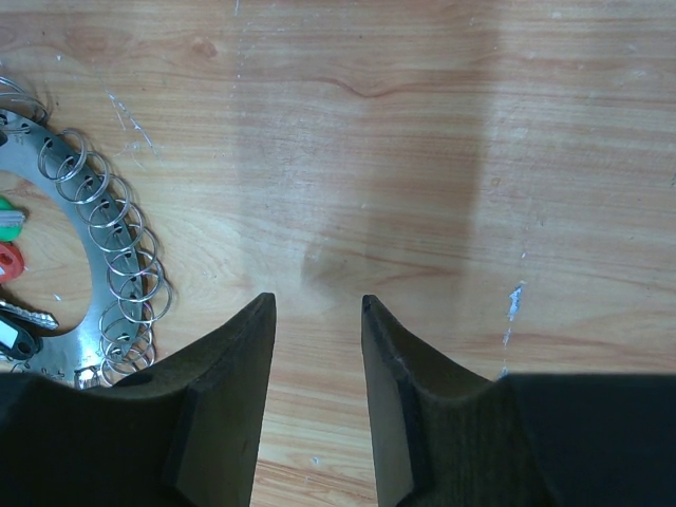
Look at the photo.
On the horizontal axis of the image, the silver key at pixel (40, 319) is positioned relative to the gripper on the left.
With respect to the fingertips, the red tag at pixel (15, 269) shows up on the left side of the frame.
